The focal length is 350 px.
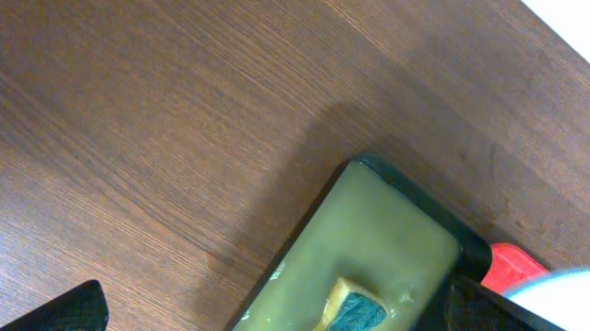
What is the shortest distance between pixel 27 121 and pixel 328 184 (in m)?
0.28

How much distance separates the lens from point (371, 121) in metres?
0.36

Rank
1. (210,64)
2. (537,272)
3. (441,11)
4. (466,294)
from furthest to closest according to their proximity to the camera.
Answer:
1. (537,272)
2. (441,11)
3. (210,64)
4. (466,294)

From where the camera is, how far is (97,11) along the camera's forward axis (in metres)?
0.29

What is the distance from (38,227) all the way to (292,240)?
0.23 meters

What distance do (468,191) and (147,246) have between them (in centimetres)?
33.9

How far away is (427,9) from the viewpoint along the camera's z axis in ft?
1.22

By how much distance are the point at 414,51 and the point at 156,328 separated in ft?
1.24

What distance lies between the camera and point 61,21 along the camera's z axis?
11.36 inches

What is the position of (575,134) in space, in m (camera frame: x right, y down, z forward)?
(0.331, -0.036, 0.421)

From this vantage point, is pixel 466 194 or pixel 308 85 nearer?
pixel 308 85

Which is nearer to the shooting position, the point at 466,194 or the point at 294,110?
the point at 294,110

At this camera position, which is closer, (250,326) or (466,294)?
(466,294)

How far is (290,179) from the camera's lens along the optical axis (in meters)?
0.34

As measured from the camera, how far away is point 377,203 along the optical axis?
1.171ft

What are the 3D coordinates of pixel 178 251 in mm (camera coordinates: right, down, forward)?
(-109, 81, 316)

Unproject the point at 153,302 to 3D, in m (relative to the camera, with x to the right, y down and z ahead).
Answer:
(-0.132, 0.128, 0.312)

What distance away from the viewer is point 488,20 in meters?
0.39

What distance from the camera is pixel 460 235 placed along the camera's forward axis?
0.37 metres

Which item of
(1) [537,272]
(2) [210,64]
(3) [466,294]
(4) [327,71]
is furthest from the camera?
(1) [537,272]

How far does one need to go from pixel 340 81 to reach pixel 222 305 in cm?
24.9

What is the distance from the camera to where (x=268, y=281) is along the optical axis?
333 mm

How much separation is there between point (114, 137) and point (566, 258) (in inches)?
20.50
